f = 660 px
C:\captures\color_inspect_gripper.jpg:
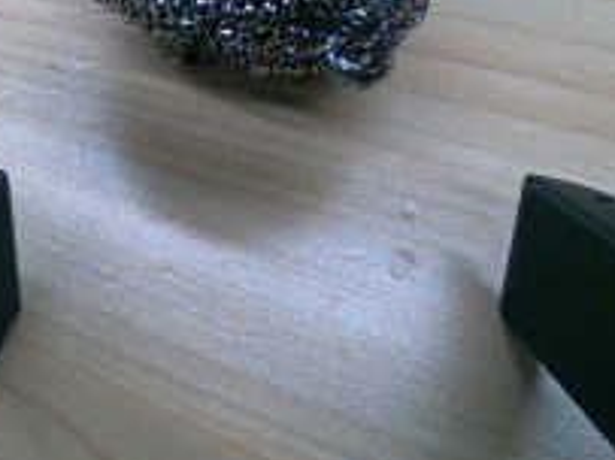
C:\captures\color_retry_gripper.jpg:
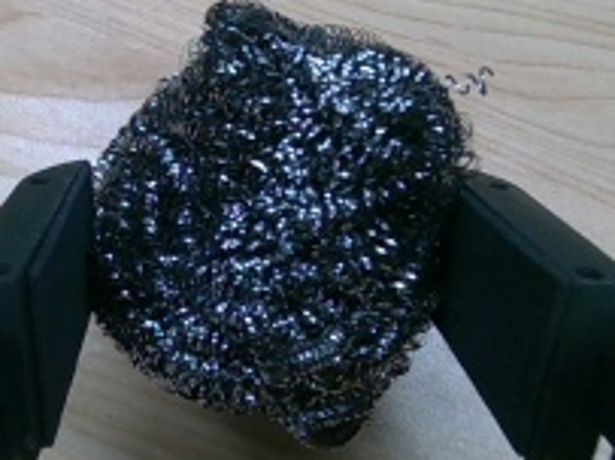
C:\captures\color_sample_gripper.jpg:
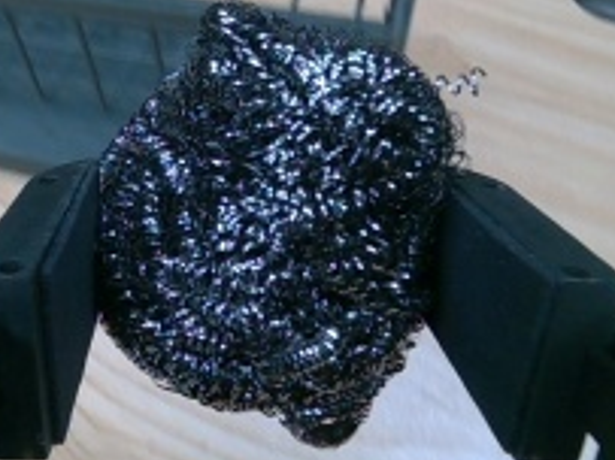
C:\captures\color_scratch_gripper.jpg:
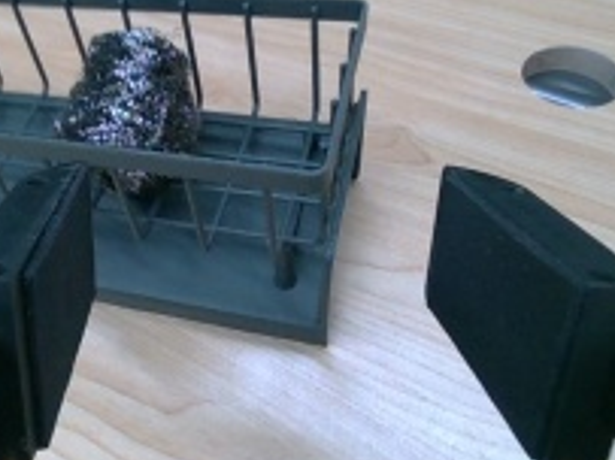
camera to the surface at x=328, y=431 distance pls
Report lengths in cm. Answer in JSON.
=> {"value_cm": 25.5}
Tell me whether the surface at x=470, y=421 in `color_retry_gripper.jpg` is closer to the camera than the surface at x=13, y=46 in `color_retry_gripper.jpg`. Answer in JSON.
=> {"value": true}
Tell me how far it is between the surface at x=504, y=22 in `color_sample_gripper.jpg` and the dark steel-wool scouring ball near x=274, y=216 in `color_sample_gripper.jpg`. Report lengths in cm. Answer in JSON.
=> {"value_cm": 28.8}
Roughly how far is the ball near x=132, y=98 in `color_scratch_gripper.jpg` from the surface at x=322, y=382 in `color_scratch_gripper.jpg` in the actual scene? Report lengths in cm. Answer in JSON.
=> {"value_cm": 13.3}
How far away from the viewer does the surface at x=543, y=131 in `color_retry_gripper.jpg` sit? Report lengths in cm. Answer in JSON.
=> {"value_cm": 15.8}
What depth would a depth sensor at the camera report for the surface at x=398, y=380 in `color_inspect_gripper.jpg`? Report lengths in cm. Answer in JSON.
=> {"value_cm": 10.3}
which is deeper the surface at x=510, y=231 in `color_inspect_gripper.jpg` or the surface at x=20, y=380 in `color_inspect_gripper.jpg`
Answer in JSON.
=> {"value": "surface at x=510, y=231 in `color_inspect_gripper.jpg`"}
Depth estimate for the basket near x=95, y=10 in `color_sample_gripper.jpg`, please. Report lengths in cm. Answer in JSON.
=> {"value_cm": 19.3}
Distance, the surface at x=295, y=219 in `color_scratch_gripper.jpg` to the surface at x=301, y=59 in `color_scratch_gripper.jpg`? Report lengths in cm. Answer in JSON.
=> {"value_cm": 15.0}
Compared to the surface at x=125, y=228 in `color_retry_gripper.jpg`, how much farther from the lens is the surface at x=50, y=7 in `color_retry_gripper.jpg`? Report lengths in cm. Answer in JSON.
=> {"value_cm": 6.9}
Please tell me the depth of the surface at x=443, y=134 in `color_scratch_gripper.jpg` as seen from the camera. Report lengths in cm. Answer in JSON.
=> {"value_cm": 34.7}
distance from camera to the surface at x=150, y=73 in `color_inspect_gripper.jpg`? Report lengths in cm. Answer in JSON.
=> {"value_cm": 11.9}
